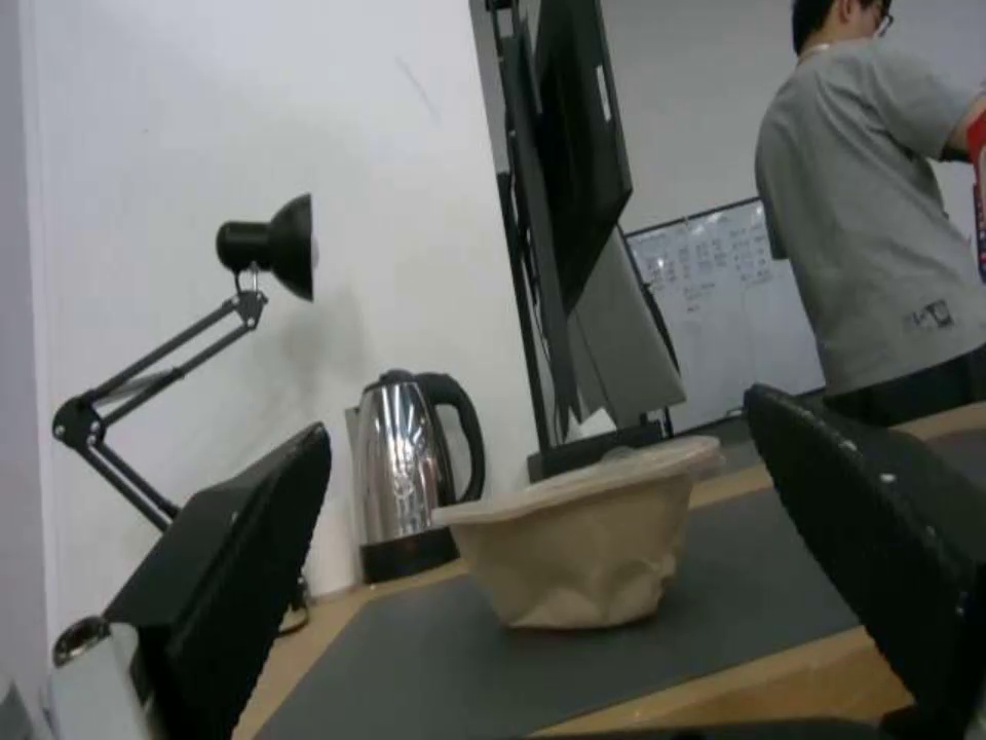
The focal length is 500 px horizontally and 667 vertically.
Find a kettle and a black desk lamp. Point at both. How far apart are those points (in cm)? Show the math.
Kettle: at (416, 473), depth ≈ 73.4 cm
Black desk lamp: at (262, 242), depth ≈ 69.8 cm
Difference in the image plane ≈ 32.8 cm
Depth difference = 73.4 − 69.8 = 3.6 cm
Straight-line distance = √(difference in the image plane² + depth difference²) = √(32.8² + 3.6²) = 33.0 cm
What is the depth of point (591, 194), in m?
0.94
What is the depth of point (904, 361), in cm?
113.4
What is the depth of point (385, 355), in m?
0.90
